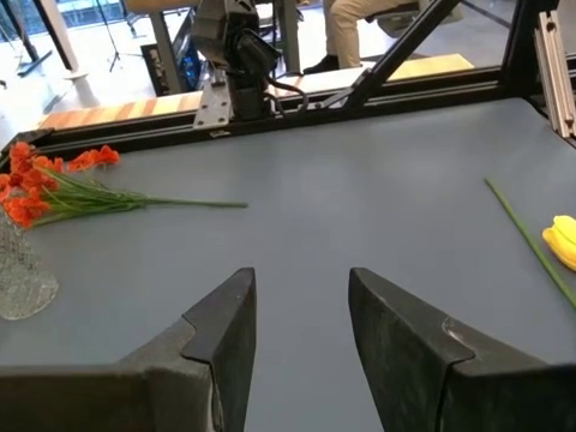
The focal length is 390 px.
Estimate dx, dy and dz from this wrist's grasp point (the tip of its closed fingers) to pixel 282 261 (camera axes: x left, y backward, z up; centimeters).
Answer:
(1.0, -25.0, -2.1)

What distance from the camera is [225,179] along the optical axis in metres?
0.469

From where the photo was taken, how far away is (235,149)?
1.715 feet

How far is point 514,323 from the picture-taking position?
0.290m

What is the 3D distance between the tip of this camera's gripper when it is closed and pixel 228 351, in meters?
0.044

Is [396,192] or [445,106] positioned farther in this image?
[445,106]

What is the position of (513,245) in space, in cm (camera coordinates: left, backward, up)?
(-19.6, -34.8, -2.6)

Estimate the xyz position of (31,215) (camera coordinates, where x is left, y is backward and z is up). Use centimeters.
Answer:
(29.8, -43.2, 0.1)

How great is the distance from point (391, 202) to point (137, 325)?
271mm

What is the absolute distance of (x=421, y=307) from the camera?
0.264 ft

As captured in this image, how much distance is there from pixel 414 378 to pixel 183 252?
0.336m

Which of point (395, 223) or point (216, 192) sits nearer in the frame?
point (395, 223)

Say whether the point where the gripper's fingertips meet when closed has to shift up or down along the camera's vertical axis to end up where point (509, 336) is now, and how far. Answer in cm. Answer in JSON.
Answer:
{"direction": "down", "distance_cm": 6.6}

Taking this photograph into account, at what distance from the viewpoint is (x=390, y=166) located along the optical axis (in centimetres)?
45.7

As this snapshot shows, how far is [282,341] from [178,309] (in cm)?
9.7

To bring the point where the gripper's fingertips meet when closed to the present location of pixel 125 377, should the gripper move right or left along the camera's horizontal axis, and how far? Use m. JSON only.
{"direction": "left", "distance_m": 0.019}

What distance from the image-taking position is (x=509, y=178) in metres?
0.418

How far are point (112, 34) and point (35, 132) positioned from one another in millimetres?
3664

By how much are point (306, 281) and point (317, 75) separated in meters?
0.444

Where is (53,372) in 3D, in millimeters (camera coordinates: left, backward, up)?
(22, -34, -14)

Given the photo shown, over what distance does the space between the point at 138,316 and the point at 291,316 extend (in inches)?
5.17

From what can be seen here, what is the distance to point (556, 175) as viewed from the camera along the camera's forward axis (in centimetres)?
41.4

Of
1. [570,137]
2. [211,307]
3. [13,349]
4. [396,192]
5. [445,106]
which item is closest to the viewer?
[211,307]

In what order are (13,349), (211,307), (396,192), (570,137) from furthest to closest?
1. (570,137)
2. (396,192)
3. (13,349)
4. (211,307)

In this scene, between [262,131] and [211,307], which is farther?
[262,131]

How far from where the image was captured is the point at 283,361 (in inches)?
11.12

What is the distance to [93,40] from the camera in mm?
3542
